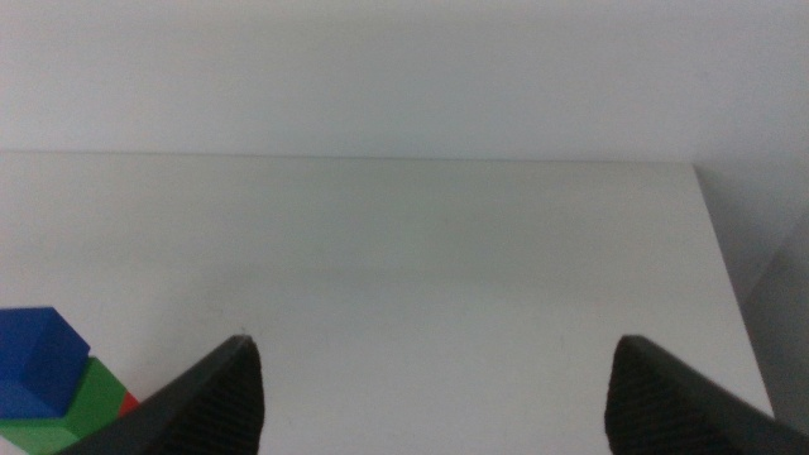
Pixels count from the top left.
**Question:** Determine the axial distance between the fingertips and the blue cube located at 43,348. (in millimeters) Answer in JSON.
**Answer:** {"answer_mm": 193}

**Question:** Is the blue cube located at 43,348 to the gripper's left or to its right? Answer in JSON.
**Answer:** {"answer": "left"}

